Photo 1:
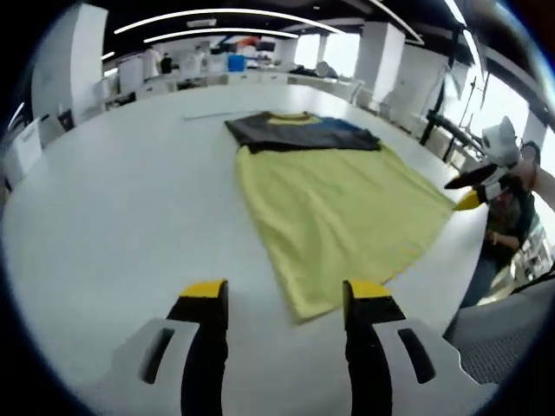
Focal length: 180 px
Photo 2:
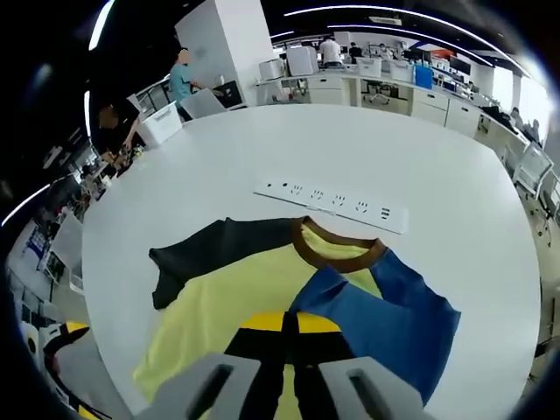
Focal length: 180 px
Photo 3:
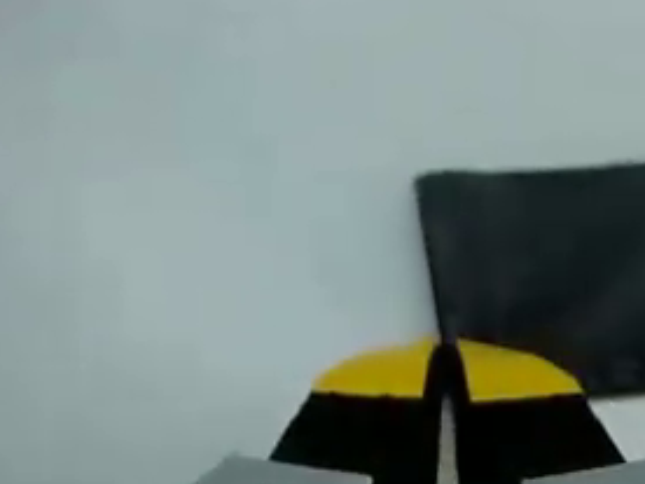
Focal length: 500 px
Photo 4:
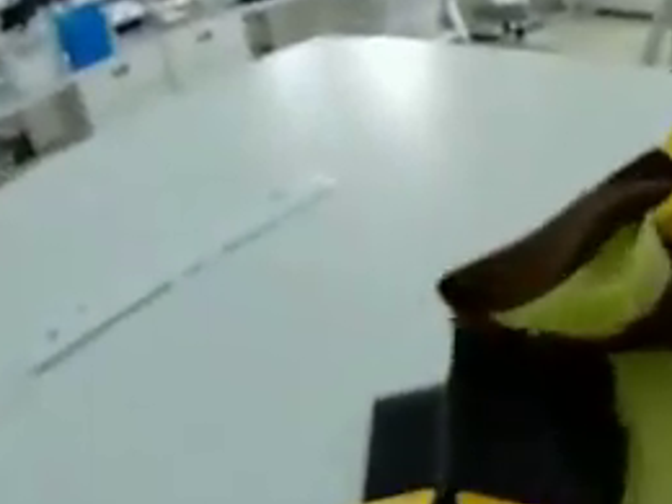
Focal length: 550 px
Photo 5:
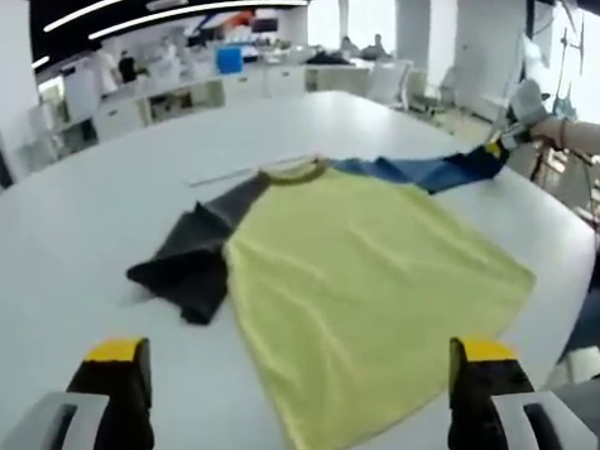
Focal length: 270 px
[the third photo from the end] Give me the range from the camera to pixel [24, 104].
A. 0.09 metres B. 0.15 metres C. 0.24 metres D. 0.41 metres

C

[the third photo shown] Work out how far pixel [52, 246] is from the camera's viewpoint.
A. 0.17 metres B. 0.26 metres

A

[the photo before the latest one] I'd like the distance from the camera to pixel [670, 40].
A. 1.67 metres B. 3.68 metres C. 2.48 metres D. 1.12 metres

A

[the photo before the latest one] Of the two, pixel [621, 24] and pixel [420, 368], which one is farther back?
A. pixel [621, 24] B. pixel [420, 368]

A

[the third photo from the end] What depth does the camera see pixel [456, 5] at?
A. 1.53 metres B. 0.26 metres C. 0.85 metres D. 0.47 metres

B

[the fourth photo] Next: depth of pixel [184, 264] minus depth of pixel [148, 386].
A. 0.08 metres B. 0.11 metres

B

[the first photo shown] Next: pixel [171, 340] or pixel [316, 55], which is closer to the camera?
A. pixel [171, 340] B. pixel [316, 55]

A

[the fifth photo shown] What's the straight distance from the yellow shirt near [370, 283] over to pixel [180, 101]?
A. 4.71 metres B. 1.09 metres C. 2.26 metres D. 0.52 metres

A

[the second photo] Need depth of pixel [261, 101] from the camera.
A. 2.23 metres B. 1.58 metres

A

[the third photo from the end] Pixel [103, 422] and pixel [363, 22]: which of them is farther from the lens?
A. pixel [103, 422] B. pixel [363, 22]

B

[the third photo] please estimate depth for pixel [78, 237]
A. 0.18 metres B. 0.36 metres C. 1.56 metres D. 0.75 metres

A

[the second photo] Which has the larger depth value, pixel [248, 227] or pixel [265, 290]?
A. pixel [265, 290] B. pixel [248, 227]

B

